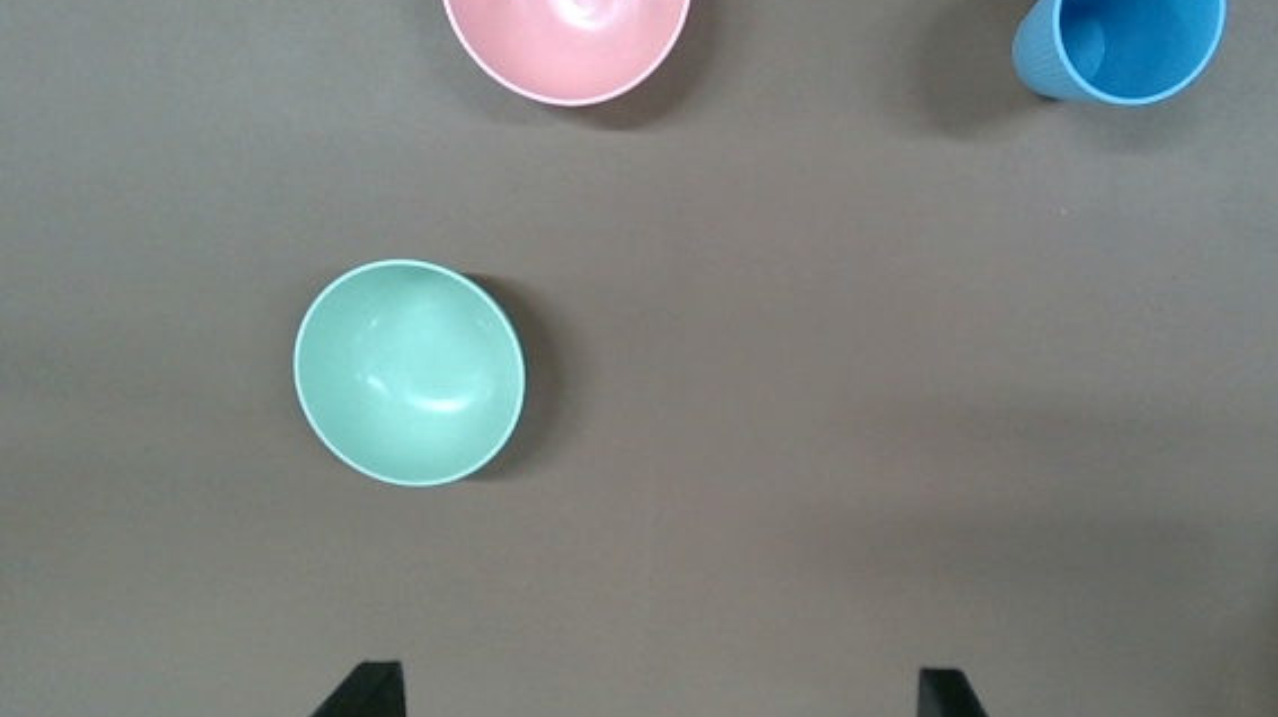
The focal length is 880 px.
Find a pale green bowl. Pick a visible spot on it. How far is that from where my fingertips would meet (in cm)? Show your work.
Where the fingertips would meet: pixel (669, 686), depth ≈ 16.4 cm
Pale green bowl: pixel (406, 375), depth ≈ 55.4 cm
Forward = object depth - fingertip depth = 55.4 - 16.4 = 39.0 cm
Right of the fingertips ≈ -19.3 cm
Down from the fingertips ≈ -5.6 cm
Total distance = √(forward² + right² + down²) = √(39.0² + (-19.3)² + (-5.6)²) = 43.9 cm
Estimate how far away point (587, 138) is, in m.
0.53
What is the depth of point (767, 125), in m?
0.53
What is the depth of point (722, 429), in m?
0.57
